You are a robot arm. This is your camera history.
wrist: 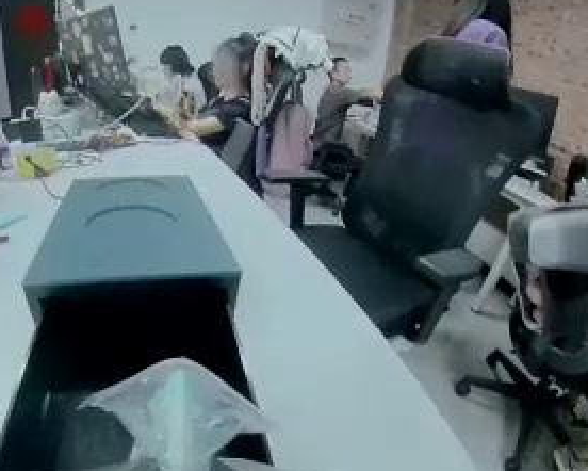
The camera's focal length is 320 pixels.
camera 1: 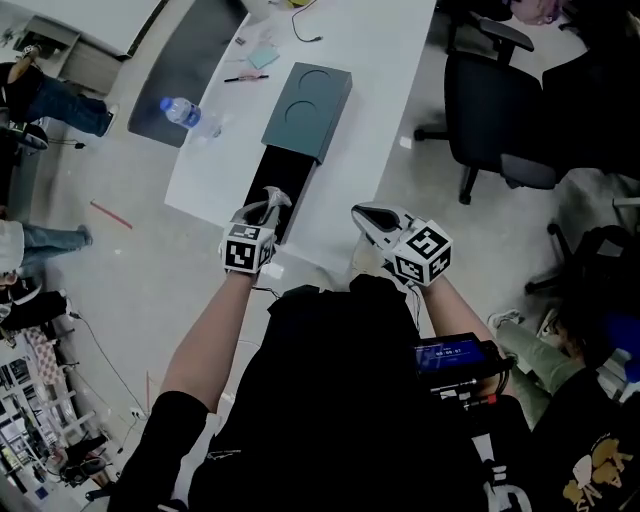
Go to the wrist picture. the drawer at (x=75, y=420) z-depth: 143 mm
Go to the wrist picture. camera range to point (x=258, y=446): 129 mm
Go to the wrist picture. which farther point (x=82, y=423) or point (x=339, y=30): point (x=339, y=30)
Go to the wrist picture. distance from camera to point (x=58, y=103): 941 mm
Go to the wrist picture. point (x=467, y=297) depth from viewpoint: 2408 mm
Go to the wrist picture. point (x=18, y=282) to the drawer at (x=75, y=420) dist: 190 mm
